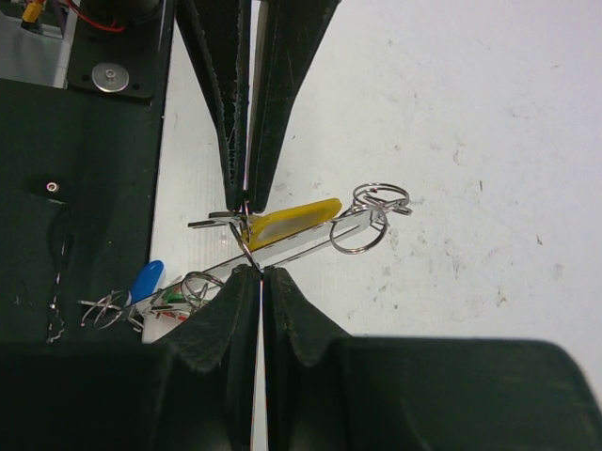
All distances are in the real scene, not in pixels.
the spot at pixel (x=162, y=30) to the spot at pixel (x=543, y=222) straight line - 18 in
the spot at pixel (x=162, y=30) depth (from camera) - 14 in
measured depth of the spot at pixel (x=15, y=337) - 10 in
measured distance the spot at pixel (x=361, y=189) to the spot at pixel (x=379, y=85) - 5 in
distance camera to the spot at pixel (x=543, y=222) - 19 in
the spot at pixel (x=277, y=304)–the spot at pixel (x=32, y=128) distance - 12 in
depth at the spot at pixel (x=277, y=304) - 4 in
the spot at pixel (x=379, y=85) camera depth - 18 in
